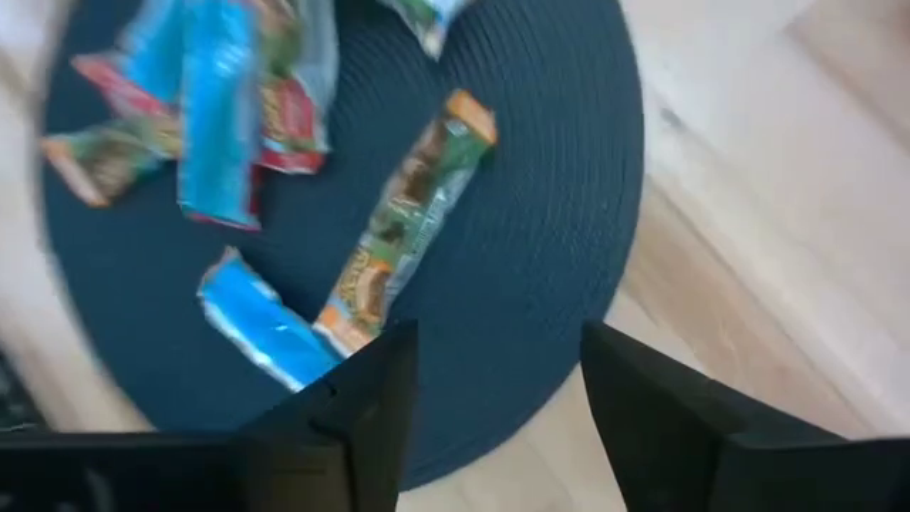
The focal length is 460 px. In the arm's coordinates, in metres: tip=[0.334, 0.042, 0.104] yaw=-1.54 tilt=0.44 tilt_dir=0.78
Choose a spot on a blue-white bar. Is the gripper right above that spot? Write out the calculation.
Blue-white bar: pixel (263, 327)
Spot straight below the gripper: (552, 289)
Gap right in the image ≈ -0.142 m
Gap up in the image ≈ -0.022 m
Image right, in the arm's axes = (cos(yaw), sin(yaw)) = (cos(-1.54), sin(-1.54)) = (0.031, -1.000)
Image up, in the arm's axes = (-sin(yaw), cos(yaw)) = (1.000, 0.031)
Move = gap right × image right + gap up × image up = -0.142 × (0.031, -1.000) + (-0.022) × (1.000, 0.031) = (-0.026, 0.141) m
New position = tip + move = (0.334, 0.042) + (-0.026, 0.141) = (0.308, 0.183) m
Distance to move = √((-0.026)² + 0.141²) = 0.143 m
Lined up (within 0.02 m)? 0.143 ≥ 0.02, so no
